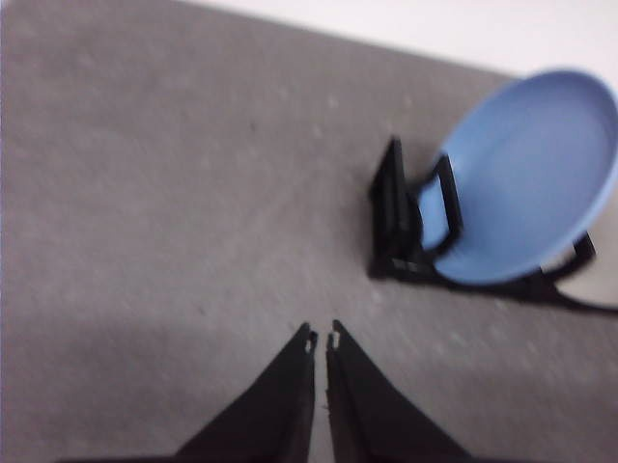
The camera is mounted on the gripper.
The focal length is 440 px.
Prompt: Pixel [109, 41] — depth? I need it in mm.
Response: Looking through the camera, pixel [109, 41] is about 559 millimetres away.

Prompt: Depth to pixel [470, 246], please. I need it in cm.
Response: From where the picture was taken, pixel [470, 246] is about 40.6 centimetres away.

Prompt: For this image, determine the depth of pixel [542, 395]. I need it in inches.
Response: The camera is separated from pixel [542, 395] by 14.5 inches.

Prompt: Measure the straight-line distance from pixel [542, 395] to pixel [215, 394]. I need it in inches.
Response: The estimated distance from pixel [215, 394] to pixel [542, 395] is 10.5 inches.

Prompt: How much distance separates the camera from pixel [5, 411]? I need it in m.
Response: The z-distance from the camera to pixel [5, 411] is 0.281 metres.

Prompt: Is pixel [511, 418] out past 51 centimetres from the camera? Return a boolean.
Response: false

